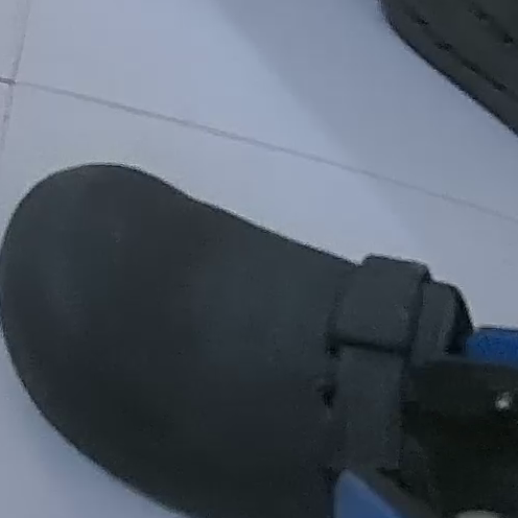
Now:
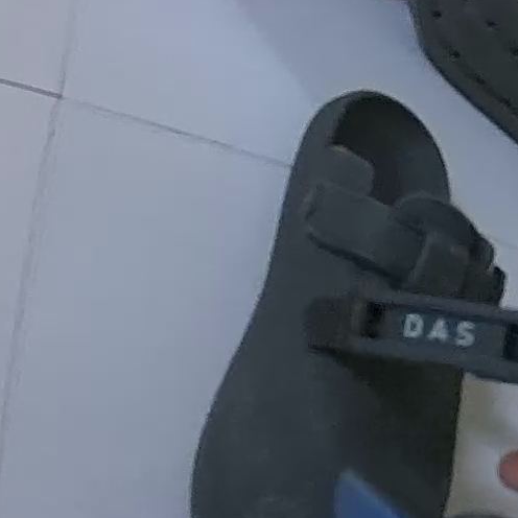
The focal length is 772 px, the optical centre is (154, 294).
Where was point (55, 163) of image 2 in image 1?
[10, 148]
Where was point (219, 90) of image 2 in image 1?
[176, 67]
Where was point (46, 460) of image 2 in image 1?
[5, 441]
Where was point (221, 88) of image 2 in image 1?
[178, 65]
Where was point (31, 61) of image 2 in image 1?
out of view
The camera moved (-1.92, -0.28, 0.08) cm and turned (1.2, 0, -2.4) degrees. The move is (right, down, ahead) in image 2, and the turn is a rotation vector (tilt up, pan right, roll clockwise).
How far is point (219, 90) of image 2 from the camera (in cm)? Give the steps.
Same point in image 1: (176, 67)
Lens distortion: too large to triangulate
Estimated depth ~ 42.8 cm
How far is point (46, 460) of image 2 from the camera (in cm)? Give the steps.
Same point in image 1: (5, 441)
Lens distortion: small
Corrected for the turn = (5, 441) rotated by (-1.2, 0, 2.4) degrees = (-2, 451)
Parallax in x = -2 - 46 = -48 px
Pixels from centre = -2 - 154 = -156 px
Depth = (focal length * move right - pixels from centre * move ahead) / parallax = (772 * (-1.92) - (-156) * 0.08) / (-48) = (-1482.24 - (-12.48)) / (-48) = -1469.76 / (-48) = 30.6 cm
